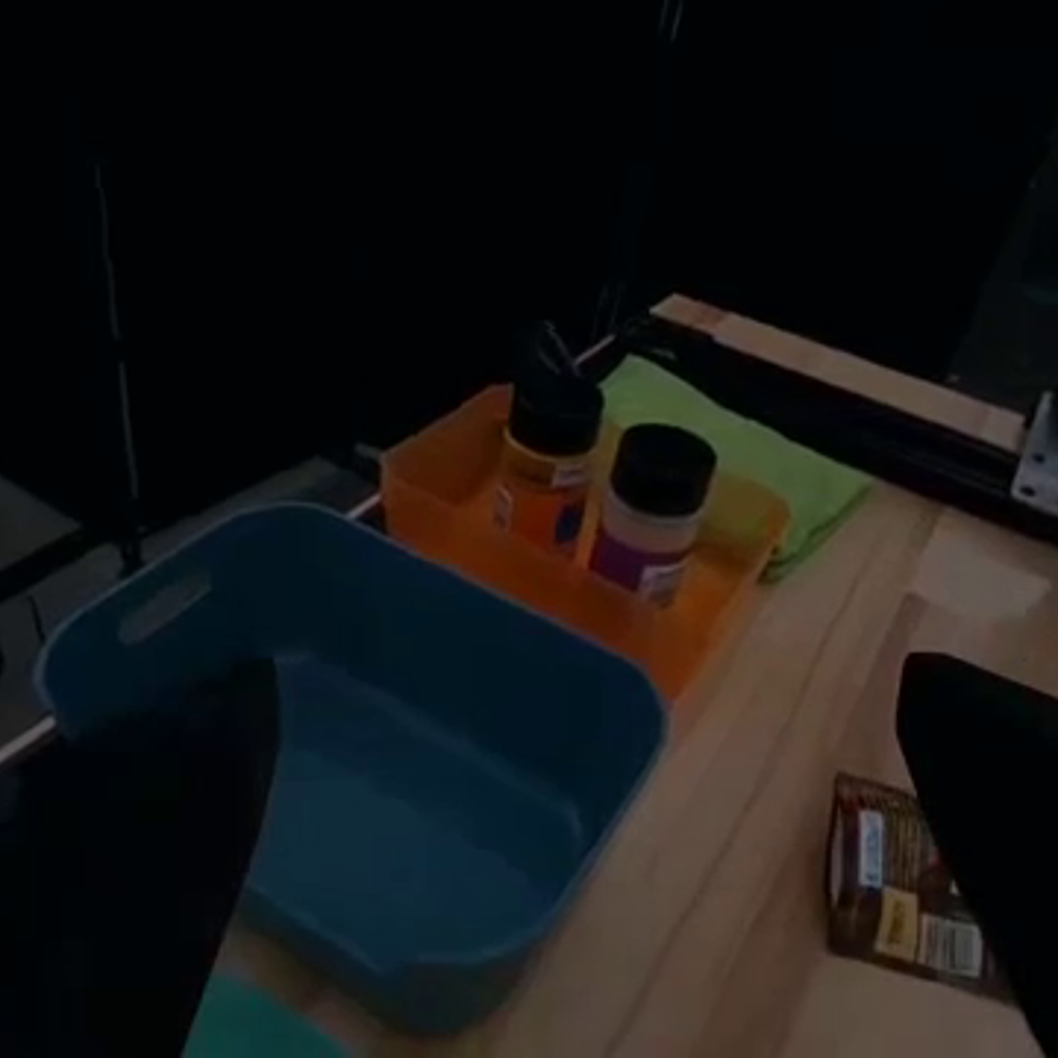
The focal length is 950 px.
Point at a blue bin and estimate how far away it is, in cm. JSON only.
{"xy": [471, 730], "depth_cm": 42.1}
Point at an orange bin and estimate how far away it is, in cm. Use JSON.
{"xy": [439, 468], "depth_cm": 51.7}
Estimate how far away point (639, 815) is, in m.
0.410
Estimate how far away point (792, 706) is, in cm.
47.5
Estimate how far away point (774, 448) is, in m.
0.654
